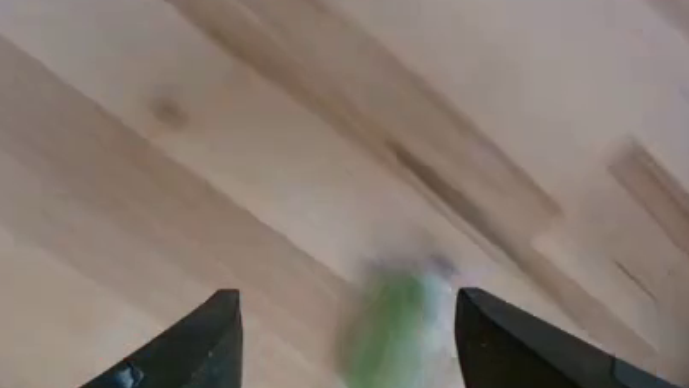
Operator: What depth does the camera see the green-wrapped sweet located at [383, 339] at (millimetres)?
Robot: 179 mm
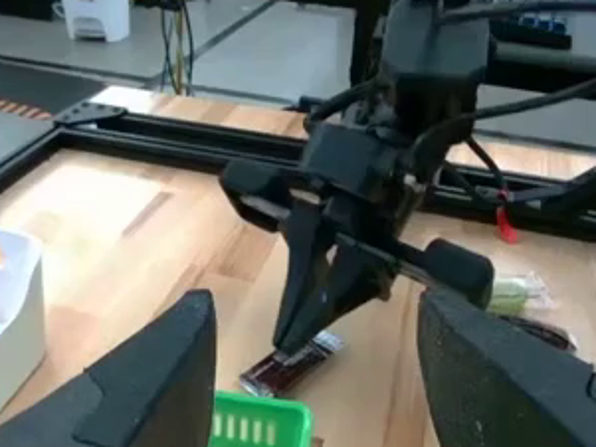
Operator: What depth does the camera see the spot at pixel [54, 36] at (millimetres)?
Robot: 3824 mm
